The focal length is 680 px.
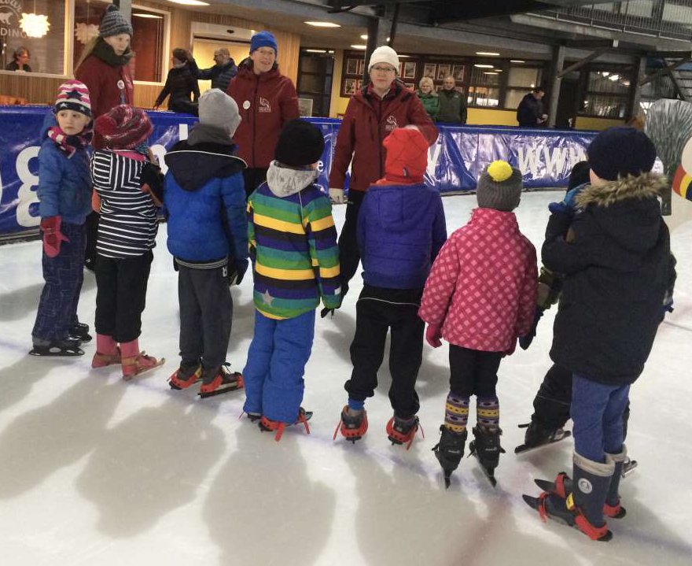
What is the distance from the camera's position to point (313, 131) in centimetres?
231

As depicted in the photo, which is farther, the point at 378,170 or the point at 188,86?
the point at 188,86

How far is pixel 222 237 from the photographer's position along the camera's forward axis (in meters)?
2.62

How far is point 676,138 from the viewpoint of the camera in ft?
10.4

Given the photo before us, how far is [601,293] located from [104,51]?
293 cm

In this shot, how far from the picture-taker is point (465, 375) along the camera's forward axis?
2225 mm

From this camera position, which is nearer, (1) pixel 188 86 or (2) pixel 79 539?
(2) pixel 79 539

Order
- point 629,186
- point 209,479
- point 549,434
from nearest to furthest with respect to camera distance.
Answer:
1. point 629,186
2. point 209,479
3. point 549,434

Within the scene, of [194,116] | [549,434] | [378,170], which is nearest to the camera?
[549,434]

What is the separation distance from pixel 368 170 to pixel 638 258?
1.96 meters

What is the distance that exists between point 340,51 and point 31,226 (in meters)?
14.3

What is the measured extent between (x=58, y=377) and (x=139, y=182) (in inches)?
35.3

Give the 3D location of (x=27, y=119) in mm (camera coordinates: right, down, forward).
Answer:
(-2206, -1131, 4734)

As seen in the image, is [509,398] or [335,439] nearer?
[335,439]

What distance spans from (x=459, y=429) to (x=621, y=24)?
14093 mm

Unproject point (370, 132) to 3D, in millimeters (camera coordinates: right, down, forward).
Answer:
(128, -775, 3533)

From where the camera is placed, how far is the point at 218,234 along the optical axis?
2.60 meters

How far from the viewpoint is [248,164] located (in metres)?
3.89

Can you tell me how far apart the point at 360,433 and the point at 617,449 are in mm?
891

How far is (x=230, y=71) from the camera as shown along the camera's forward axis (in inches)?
226

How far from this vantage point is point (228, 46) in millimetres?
13438

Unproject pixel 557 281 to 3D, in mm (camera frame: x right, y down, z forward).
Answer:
(685, -5, 2221)

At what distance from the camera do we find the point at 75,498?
6.68ft
